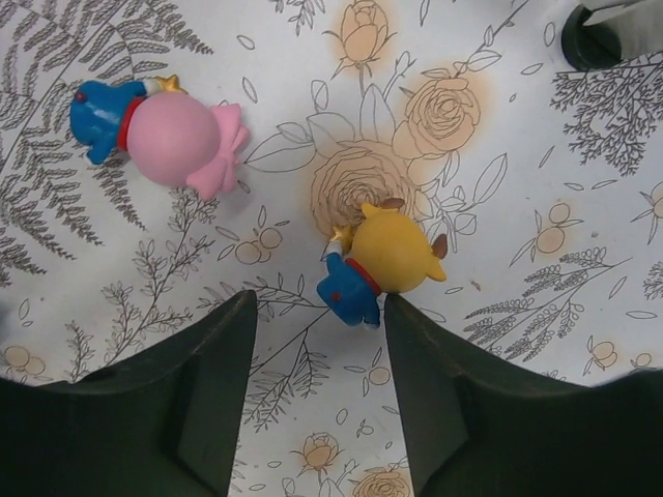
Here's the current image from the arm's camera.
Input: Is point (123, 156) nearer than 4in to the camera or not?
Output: Nope
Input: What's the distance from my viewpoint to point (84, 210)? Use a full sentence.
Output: Point (84, 210) lies at roughly 5.8in from the camera.
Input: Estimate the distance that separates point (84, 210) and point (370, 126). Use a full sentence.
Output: Measured in 3D, the distance from point (84, 210) to point (370, 126) is 4.3in.
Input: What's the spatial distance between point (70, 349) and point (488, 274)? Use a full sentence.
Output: Point (70, 349) and point (488, 274) are 6.8in apart.
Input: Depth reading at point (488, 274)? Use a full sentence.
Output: The z-distance from the camera to point (488, 274) is 6.4in.
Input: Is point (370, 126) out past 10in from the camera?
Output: Nope
